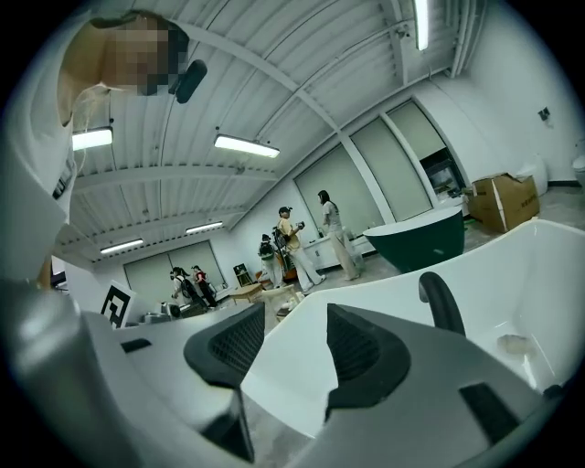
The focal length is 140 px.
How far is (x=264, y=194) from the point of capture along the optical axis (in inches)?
163.38

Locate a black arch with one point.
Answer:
[443,303]

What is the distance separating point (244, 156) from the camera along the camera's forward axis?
2.462 m

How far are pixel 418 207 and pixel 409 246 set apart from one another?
1627 mm

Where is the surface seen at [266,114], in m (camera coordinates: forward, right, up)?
(1.734, -0.428, 1.868)

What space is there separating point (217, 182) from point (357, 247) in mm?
3534

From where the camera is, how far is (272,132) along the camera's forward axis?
7.083ft

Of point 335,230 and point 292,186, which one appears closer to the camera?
point 335,230

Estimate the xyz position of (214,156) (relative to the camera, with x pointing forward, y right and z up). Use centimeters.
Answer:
(206.7, -141.3, 138.3)

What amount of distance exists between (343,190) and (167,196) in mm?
3879

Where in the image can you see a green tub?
(425,240)

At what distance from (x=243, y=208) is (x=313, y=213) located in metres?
2.655

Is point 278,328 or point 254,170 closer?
point 278,328

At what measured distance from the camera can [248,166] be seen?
2.841m

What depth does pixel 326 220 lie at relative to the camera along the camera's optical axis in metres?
2.285

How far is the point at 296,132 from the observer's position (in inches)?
95.40

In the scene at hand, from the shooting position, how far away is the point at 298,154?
3.136 meters

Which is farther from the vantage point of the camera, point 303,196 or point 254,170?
point 303,196

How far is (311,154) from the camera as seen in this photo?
3.191 metres
